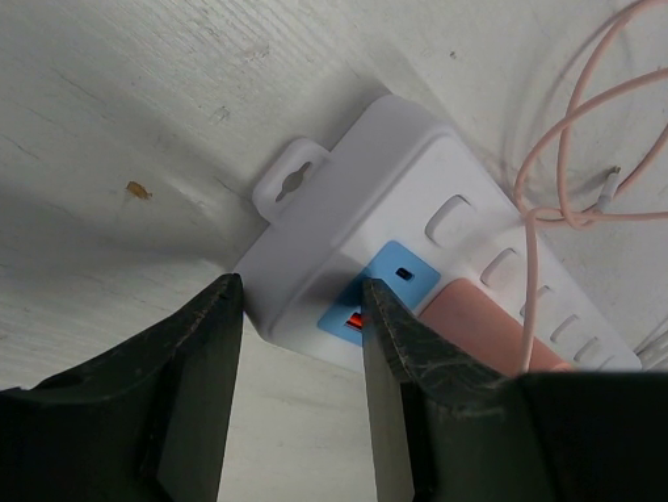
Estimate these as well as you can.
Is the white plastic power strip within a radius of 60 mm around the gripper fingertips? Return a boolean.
True
